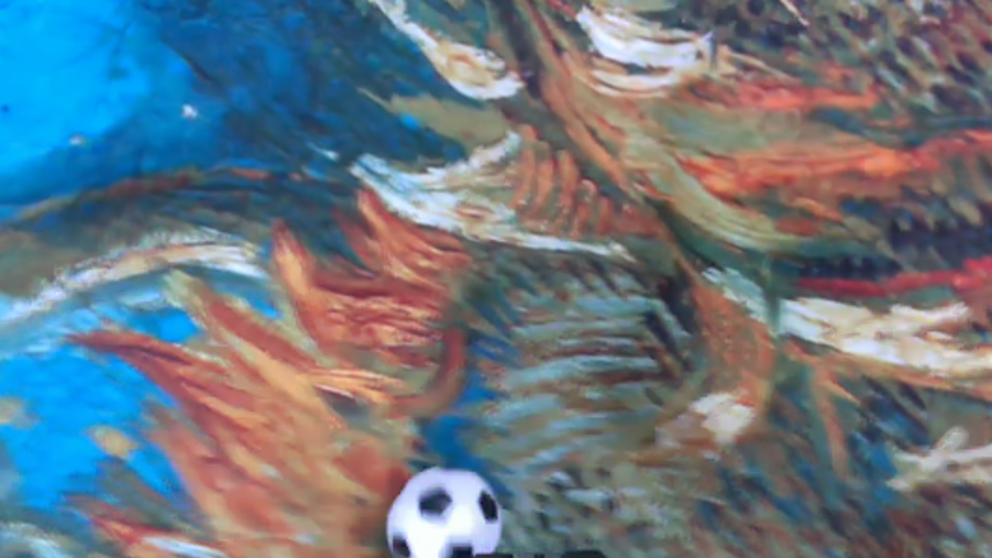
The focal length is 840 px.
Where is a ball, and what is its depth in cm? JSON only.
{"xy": [446, 512], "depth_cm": 26.1}
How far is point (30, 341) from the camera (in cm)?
27.5
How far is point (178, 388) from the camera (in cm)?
27.9
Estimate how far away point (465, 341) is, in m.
0.28
